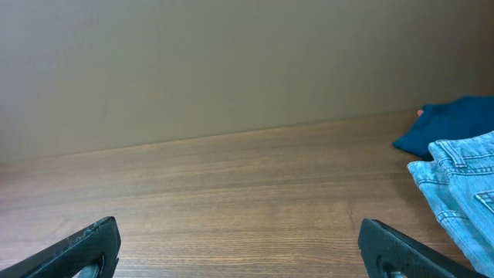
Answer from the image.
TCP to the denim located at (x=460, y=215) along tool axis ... 14.0 cm.
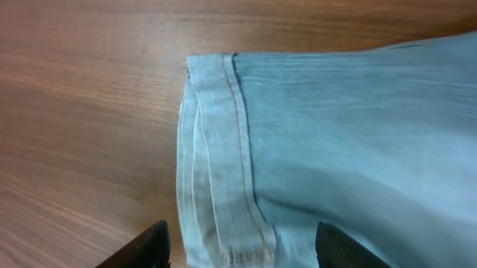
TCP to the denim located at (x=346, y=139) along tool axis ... 12.2 cm.
